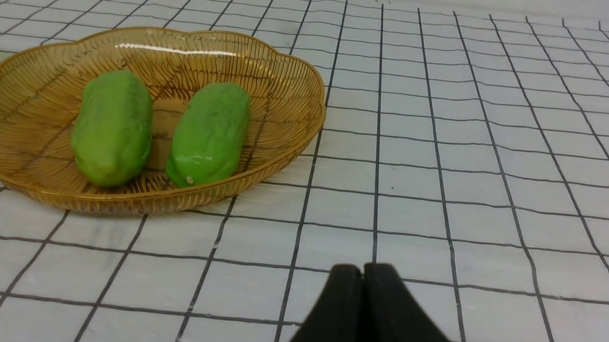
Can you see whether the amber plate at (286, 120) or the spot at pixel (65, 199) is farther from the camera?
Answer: amber plate at (286, 120)
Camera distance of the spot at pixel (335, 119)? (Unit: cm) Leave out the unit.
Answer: 46.2
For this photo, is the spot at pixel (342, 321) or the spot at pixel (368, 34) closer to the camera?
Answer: spot at pixel (342, 321)
